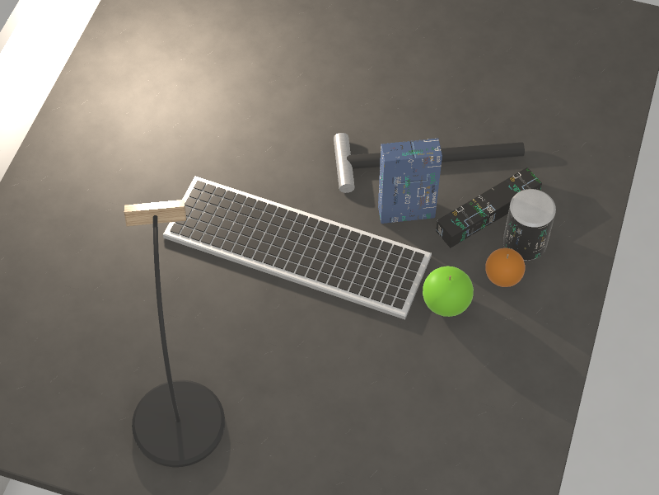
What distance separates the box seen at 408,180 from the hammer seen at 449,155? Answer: 0.18 meters
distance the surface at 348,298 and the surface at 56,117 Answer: 0.65 meters
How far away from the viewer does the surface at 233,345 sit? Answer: 2.07 meters
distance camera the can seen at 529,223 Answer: 2.06 meters
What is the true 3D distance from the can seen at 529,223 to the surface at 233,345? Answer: 0.51 meters
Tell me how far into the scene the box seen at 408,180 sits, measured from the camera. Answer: 2.09 meters
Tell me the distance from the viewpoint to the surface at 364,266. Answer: 2.13 meters
